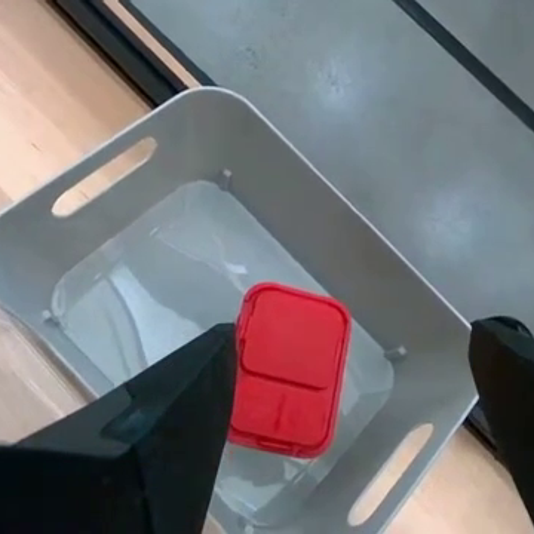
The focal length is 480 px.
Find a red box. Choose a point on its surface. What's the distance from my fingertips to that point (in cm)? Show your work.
Where the fingertips would meet: pixel (347, 351), depth ~ 10.9 cm
Red box: pixel (292, 321), depth ~ 19.9 cm
Ahead = object depth - fingertip depth = 19.9 - 10.9 = 9.0 cm
Right of the fingertips ~ -1.4 cm
Down from the fingertips ~ 0.3 cm
Distance = sqrt(ahead**2 + right**2 + down**2) = sqrt(9.0**2 + (-1.4)**2 + 0.3**2) = 9.1 cm
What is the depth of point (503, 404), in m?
0.089
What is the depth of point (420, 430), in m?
0.250
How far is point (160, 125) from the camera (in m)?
0.222
